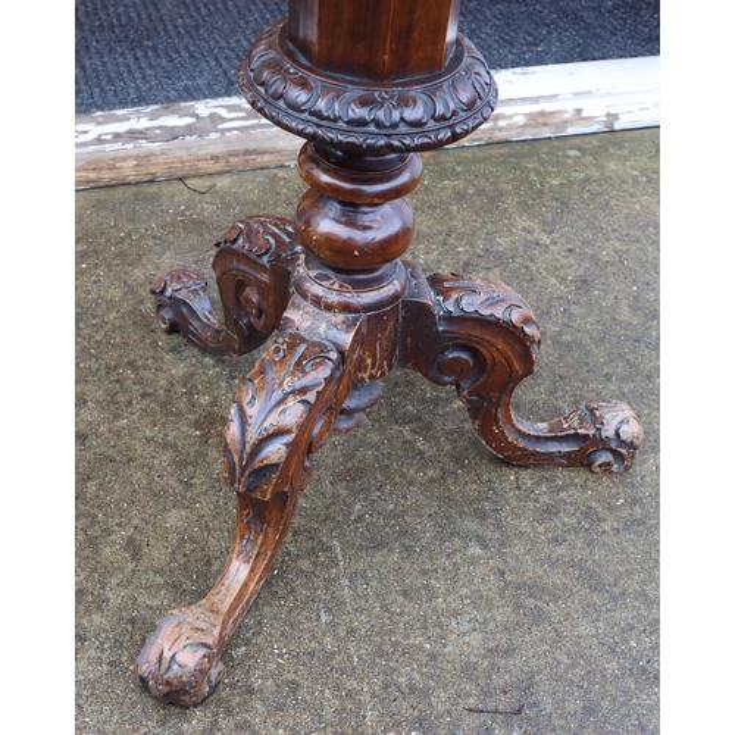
In the real world, how wide is the carved wooden table base? Answer: approximately 37.3cm
The carved ring moulding is how far from the camera? Answer: approximately 94.4cm
Compute the real length of the carved ring moulding. Answer: approximately 17.0cm
Please tell me the depth of the scroll carved foot at (265, 499) as seen from the camera. Answer: approximately 101.9cm
